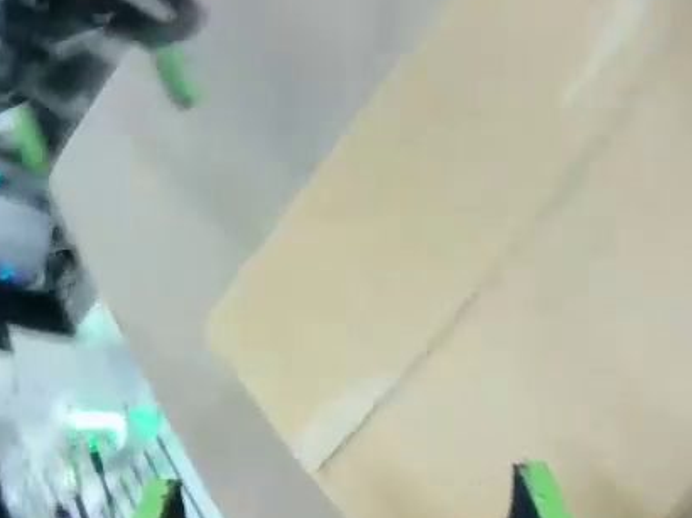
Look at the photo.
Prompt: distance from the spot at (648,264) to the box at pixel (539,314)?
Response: 52 millimeters

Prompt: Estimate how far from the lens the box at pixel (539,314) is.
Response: 251 millimeters

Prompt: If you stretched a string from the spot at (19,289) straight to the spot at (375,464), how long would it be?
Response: 2087 millimeters

